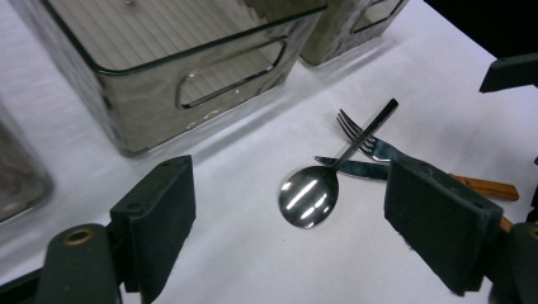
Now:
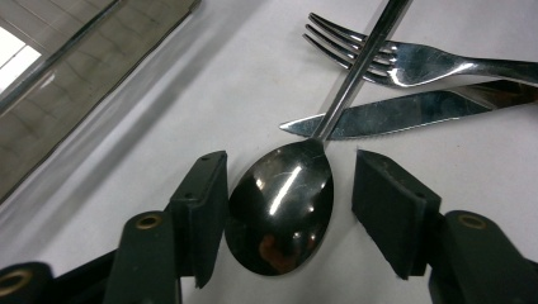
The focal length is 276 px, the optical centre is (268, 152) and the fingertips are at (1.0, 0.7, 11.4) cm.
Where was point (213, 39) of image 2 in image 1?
[286, 102]
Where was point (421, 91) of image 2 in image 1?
[383, 164]
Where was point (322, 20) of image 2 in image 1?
[345, 114]
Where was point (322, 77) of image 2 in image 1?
[338, 141]
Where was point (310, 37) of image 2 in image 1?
[338, 119]
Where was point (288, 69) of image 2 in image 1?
[322, 131]
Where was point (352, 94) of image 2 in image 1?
[351, 154]
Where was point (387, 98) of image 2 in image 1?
[367, 162]
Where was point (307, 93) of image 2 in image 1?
[330, 146]
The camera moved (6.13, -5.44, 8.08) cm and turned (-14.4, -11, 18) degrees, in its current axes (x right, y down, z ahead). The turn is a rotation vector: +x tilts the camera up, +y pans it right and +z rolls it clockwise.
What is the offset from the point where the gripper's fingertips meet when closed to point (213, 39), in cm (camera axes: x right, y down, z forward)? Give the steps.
In image 1: (286, 102)
Lens distortion: small
With the camera's turn undone = (286, 102) rotated by (14.4, 11, -18) degrees = (314, 11)
Parallax in x = 314 - 213 = 101 px
Pixels from centre = 314 - 268 = 46 px
Depth = (focal length · move right - pixels from centre · move ahead) / parallax = (276 · 6.13 - 46 · 8.08) / 101 = (1691.88 - 371.68) / 101 = 1320.2 / 101 = 13.1 cm
Right of the camera = (x - centre x) · depth / focal length = (213 - 268) · 13.1 / 276 = -2.6 cm
Down from the camera = (y - centre y) · depth / focal length = (39 - 152) · 13.1 / 276 = -5.4 cm
From the fingertips = (right, down, depth) - fingertips = (-2.6, -5.4, 13.1) - (1.0, 0.7, 11.4) = (-3.6, -6.1, 1.7) cm
Is that point where the fingertips would close? no
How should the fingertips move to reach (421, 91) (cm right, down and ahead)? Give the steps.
In image 1: (383, 164)
Lens distortion: small
With the camera's turn undone = (383, 164) rotated by (14.4, 11, -18) degrees = (443, 41)
Parallax in y = 41 - 91 = -50 px
Pixels from centre = 41 - 152 = -111 px
Depth = (focal length · move down - pixels from centre · move ahead) / parallax = (276 · (-5.44) - (-111) · 8.08) / (-50) = (-1501.44 - (-896.88)) / (-50) = -604.56 / (-50) = 12.1 cm
Right of the camera = (x - centre x) · depth / focal length = (421 - 268) · 12.1 / 276 = 6.7 cm
Down from the camera = (y - centre y) · depth / focal length = (91 - 152) · 12.1 / 276 = -2.7 cm
From the fingertips = (right, down, depth) - fingertips = (6.7, -2.7, 12.1) - (1.0, 0.7, 11.4) = (5.7, -3.4, 0.7) cm
Is that point where the fingertips would close? no
